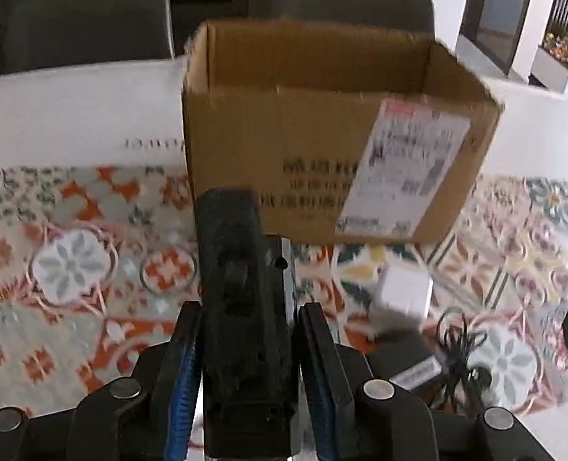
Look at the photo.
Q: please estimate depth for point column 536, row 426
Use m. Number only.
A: 0.248
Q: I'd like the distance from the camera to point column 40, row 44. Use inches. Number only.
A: 24.7
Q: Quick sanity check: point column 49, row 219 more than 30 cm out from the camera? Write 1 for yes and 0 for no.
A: 1
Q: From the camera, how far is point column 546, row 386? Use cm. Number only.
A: 27.1
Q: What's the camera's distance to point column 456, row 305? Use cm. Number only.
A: 32.6
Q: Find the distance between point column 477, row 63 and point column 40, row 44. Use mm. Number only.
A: 3063
